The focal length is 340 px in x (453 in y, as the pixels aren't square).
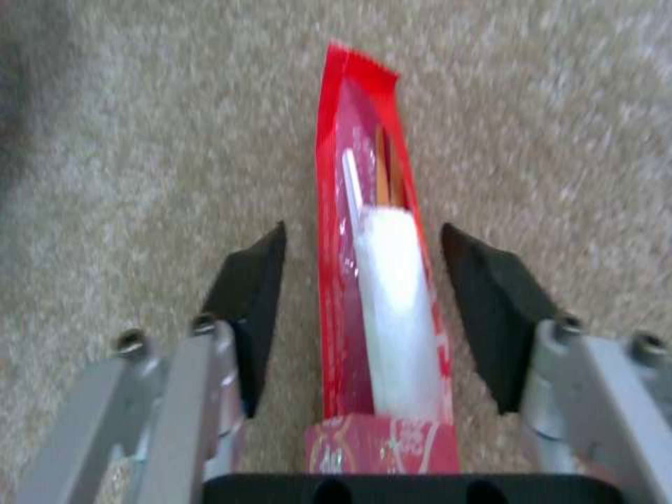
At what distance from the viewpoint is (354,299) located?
128 mm

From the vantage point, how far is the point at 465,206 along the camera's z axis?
0.15m

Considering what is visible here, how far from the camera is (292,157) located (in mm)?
171

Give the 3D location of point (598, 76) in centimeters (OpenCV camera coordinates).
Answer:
(11.1, -5.6, 14.3)

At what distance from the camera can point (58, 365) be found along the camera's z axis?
17.7 centimetres

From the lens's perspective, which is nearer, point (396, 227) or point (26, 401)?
point (396, 227)

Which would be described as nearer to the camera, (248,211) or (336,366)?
(336,366)

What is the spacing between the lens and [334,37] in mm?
181

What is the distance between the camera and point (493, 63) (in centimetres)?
15.5

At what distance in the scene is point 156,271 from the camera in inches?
6.85

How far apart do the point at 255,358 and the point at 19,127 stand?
9.63 inches

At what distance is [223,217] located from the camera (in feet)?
0.56

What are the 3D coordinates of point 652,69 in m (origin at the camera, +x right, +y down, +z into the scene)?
(0.129, -0.056, 0.139)

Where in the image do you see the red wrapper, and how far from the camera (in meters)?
(371,309), 0.115 meters

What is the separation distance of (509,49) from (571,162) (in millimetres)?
48

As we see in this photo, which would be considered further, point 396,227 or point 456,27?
point 456,27

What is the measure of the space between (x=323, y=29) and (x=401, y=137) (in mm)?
76

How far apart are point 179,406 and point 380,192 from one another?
92mm
